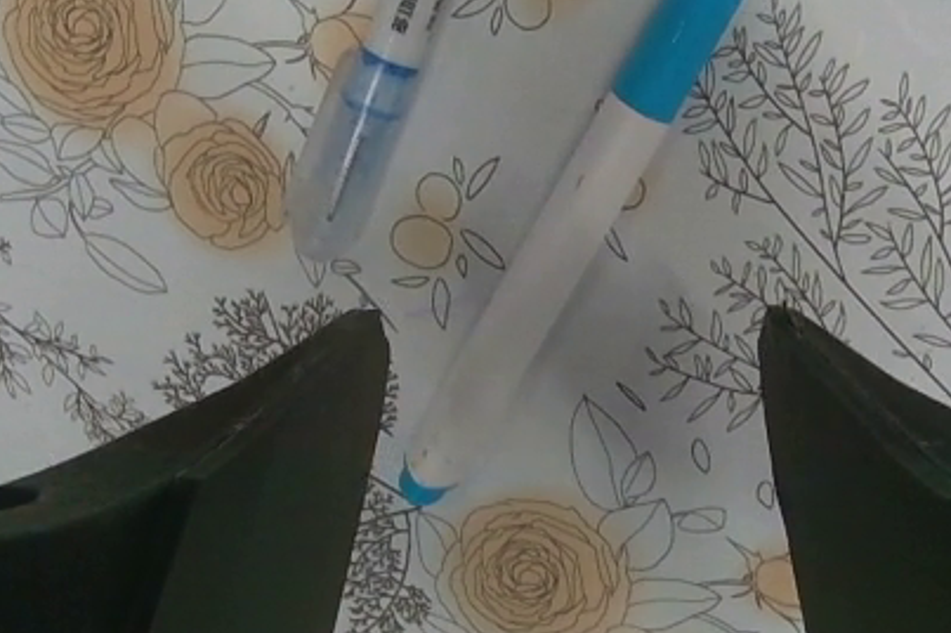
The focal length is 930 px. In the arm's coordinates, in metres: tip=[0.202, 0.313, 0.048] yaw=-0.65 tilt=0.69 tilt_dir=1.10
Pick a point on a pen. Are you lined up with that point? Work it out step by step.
Pen: pixel (466, 416)
Spot straight below the gripper: (598, 277)
Offset right in the image: about -0.025 m
Offset up in the image: about -0.028 m
Image right, in the arm's axes = (cos(yaw), sin(yaw)) = (cos(-0.65), sin(-0.65)) = (0.796, -0.605)
Image up, in the arm's axes = (-sin(yaw), cos(yaw)) = (0.605, 0.796)
Move = offset right * image right + offset up * image up = -0.025 * (0.796, -0.605) + (-0.028) * (0.605, 0.796) = (-0.037, -0.007) m
Goal = tip + move = (0.202, 0.313) + (-0.037, -0.007) = (0.165, 0.306) m
Length of the move = sqrt((-0.037)^2 + (-0.007)^2) = 0.038 m
Lined up (within 0.02 m)? 0.038 >= 0.02, so no
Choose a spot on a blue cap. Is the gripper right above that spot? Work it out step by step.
Blue cap: pixel (669, 55)
Spot straight below the gripper: (598, 277)
Offset right in the image: about 0.014 m
Offset up in the image: about 0.043 m
Image right, in the arm's axes = (cos(yaw), sin(yaw)) = (cos(-0.65), sin(-0.65)) = (0.796, -0.605)
Image up, in the arm's axes = (-sin(yaw), cos(yaw)) = (0.605, 0.796)
Move = offset right * image right + offset up * image up = 0.014 * (0.796, -0.605) + 0.043 * (0.605, 0.796) = (0.037, 0.026) m
Goal = tip + move = (0.202, 0.313) + (0.037, 0.026) = (0.239, 0.339) m
Length of the move = sqrt(0.037^2 + 0.026^2) = 0.045 m
Lined up (within 0.02 m)? 0.045 >= 0.02, so no
